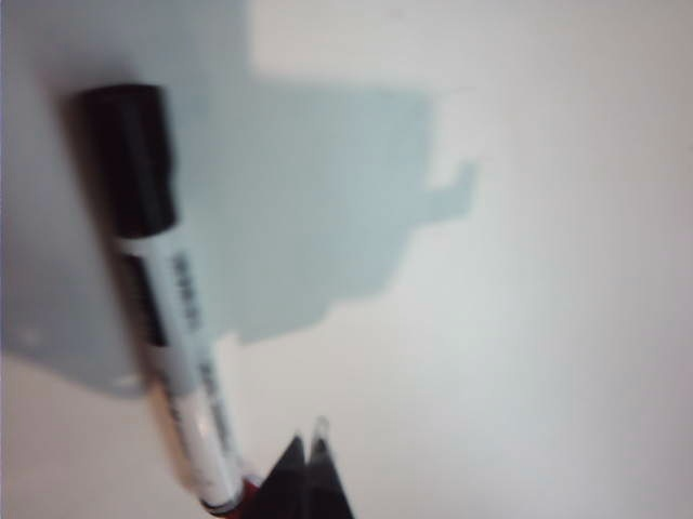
Is the spot at (214, 496) less than 7.6cm from the camera?
No

Judging from the image, how far is the spot at (214, 496) from the spot at (335, 236)? Reply in plain English.
approx 10cm

Find the depth of the spot at (666, 298). Reply in plain English.
Maybe 25cm.

